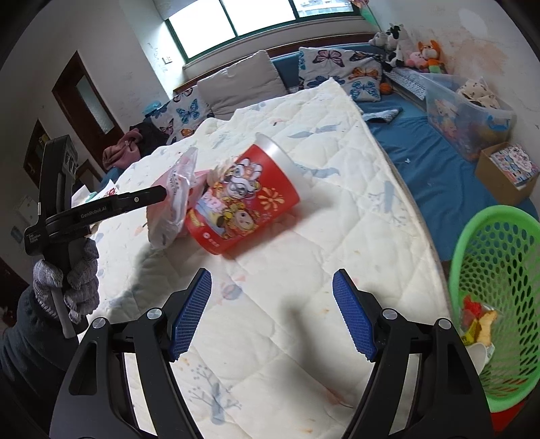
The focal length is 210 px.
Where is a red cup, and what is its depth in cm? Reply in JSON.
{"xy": [263, 183], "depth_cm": 18.2}
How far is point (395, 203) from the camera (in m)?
0.19
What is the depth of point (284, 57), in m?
1.22
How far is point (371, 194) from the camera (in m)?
0.21
